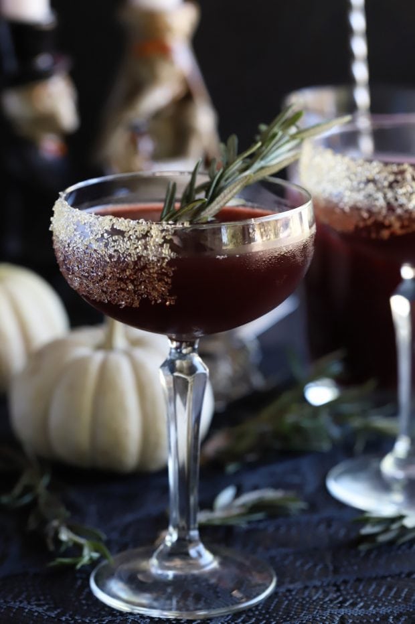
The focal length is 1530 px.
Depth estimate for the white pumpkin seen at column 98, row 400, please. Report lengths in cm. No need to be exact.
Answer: roughly 65 centimeters
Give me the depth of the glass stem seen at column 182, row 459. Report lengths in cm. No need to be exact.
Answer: roughly 56 centimeters
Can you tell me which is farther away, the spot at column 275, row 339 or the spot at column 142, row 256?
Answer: the spot at column 275, row 339
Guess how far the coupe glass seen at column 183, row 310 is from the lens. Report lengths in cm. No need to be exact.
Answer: roughly 52 centimeters
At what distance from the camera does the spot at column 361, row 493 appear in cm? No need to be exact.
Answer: roughly 64 centimeters
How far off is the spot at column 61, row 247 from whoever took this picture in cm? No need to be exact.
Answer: roughly 54 centimeters
